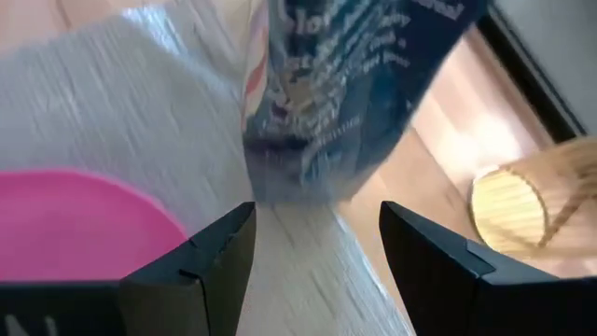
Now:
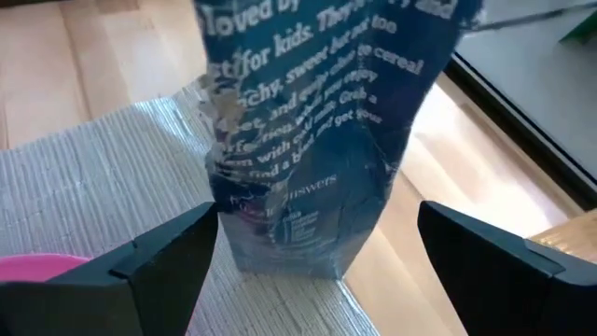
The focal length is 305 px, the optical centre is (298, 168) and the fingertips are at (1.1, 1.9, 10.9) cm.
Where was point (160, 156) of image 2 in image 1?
[156, 74]
